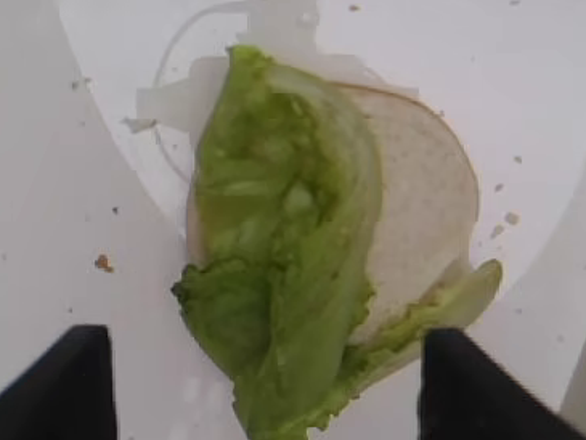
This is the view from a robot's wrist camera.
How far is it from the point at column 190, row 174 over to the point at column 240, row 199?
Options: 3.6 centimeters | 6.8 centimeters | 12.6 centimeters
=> 3.6 centimeters
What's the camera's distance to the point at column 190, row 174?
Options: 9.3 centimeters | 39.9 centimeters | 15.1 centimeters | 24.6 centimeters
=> 24.6 centimeters
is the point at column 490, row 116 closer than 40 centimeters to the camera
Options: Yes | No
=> Yes
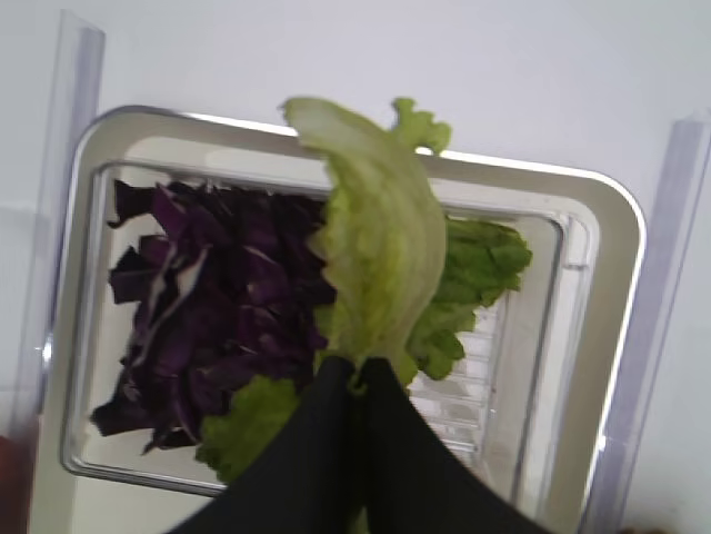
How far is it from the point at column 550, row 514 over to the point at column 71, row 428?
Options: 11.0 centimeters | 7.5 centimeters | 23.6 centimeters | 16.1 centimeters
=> 23.6 centimeters
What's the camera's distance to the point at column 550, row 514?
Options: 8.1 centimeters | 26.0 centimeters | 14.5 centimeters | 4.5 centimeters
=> 26.0 centimeters
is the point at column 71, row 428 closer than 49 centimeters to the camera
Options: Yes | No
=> Yes
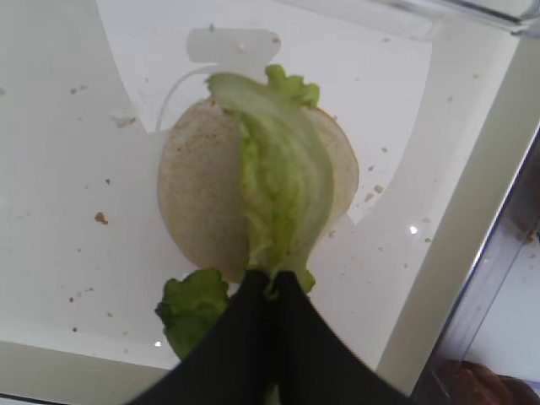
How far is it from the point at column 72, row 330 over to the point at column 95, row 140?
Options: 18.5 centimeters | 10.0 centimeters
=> 10.0 centimeters
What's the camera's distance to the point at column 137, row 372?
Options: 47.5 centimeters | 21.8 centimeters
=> 21.8 centimeters
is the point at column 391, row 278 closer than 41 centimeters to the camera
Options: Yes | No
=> Yes
